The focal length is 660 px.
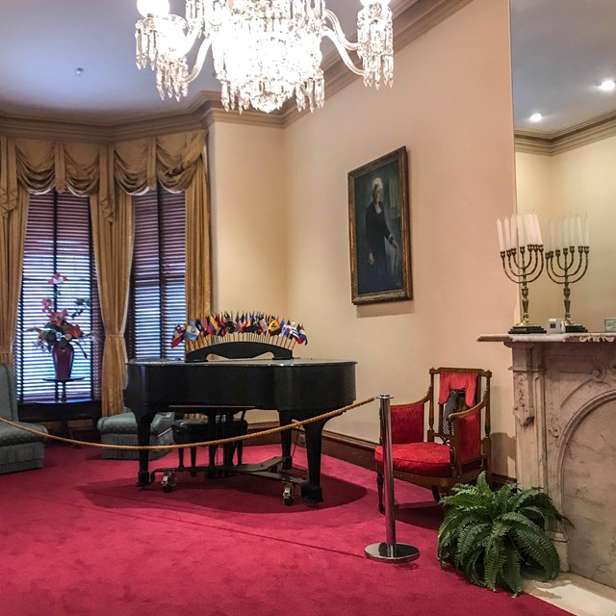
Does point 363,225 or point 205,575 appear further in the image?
point 363,225

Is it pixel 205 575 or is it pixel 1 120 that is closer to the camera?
pixel 205 575

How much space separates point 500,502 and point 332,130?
4200mm

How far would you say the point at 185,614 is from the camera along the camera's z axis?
2773 millimetres

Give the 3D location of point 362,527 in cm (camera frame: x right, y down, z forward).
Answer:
(32, 131, 392)

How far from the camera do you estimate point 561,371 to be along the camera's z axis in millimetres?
3213

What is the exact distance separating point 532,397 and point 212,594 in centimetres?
182

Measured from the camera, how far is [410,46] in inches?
205

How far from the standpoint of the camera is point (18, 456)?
577 centimetres

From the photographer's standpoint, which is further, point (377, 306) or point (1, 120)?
point (1, 120)

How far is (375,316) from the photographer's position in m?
5.69

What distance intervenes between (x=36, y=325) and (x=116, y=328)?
35.3 inches

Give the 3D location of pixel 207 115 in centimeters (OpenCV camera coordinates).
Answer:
(-111, -212, 726)

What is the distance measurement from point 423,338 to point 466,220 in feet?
3.28

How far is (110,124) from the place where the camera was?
7672mm

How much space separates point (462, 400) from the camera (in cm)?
443

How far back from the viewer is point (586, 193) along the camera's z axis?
3613 millimetres

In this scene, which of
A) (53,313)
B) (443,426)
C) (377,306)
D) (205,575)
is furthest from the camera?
(53,313)

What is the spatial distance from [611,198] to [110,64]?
4.78 meters

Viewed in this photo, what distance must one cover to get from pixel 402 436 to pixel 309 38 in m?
2.58

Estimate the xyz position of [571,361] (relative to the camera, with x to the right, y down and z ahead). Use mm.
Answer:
(1261, 256, 3152)

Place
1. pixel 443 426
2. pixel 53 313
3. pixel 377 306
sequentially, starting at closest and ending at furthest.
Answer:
1. pixel 443 426
2. pixel 377 306
3. pixel 53 313

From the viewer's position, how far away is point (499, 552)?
302 centimetres
